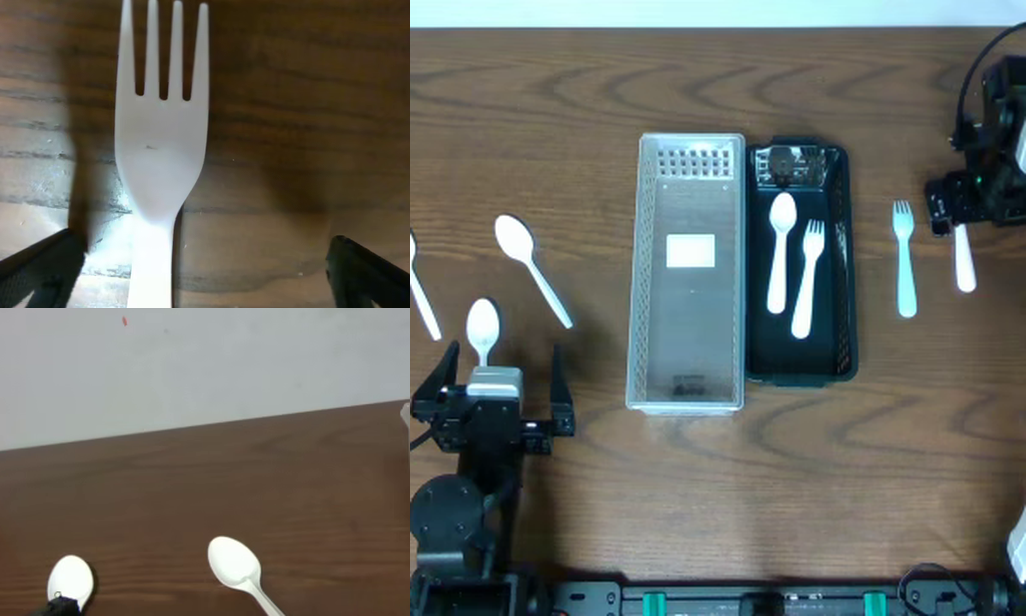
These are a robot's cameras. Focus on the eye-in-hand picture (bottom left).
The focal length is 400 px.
Input: Calculate the distance from pixel (271,497) to pixel (249,394). (in inches) Round it. Tell me briefly.
Output: My estimate is 8 inches.
Input: Give the depth of pixel (271,497) relative to the camera. (in inches) Round it. Tell me briefly.
Output: Around 17 inches.
Input: Depth to pixel (249,394), please. (in inches) Round it. Tell me briefly.
Output: I'd say 23 inches.
Input: Using depth, how far is pixel (23,518) from pixel (151,405)? (in inches) Round it. Tell me briefly.
Output: About 9 inches.
Input: Let me check the distance from pixel (235,483) to pixel (286,612). (in inches) Round it. Tell me briefly.
Output: Straight line: 8 inches.
Input: Tell me how far into the scene pixel (23,518) sits, measured from the camera. (in inches) Round it. Tell me briefly.
Output: Approximately 19 inches.
